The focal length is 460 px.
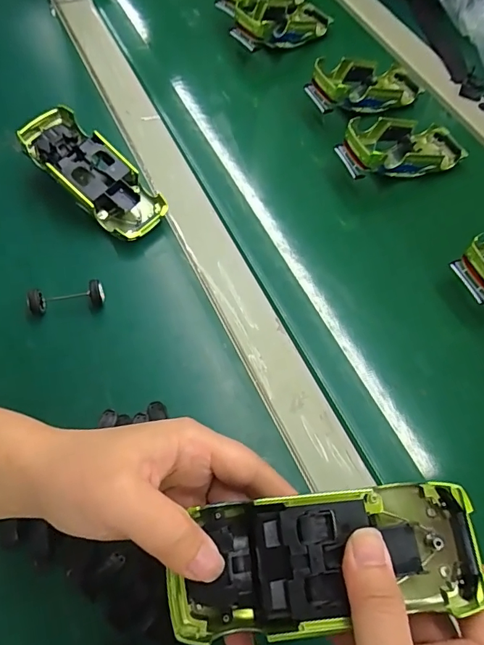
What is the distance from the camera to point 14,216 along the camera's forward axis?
16.34 inches

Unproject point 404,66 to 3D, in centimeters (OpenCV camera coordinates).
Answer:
(17.9, -28.1, 50.0)

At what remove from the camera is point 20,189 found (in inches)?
16.68

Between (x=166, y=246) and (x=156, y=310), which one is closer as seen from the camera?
(x=156, y=310)

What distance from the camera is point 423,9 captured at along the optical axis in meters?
0.572

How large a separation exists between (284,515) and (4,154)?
1.354 feet

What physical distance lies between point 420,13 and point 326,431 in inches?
21.97

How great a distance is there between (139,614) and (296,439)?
140mm

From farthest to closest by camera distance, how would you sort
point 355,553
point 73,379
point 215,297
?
point 215,297, point 73,379, point 355,553

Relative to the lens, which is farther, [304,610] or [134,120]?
[134,120]

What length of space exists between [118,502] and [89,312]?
201 millimetres

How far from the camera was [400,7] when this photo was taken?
0.576m

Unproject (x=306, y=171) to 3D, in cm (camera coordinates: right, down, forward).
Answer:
(7.0, -16.6, 49.8)

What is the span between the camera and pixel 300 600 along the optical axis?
18.8cm

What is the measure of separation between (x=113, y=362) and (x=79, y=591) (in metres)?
0.145

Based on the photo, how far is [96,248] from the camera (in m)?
0.386

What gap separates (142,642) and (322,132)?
48.4cm

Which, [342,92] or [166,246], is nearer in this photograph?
[166,246]

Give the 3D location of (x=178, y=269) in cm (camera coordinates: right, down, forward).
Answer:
(-5.3, -4.4, 37.8)

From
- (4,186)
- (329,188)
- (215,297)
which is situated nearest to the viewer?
(215,297)

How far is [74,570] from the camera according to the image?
269 millimetres

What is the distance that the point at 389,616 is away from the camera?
165 millimetres

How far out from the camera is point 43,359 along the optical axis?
337 millimetres
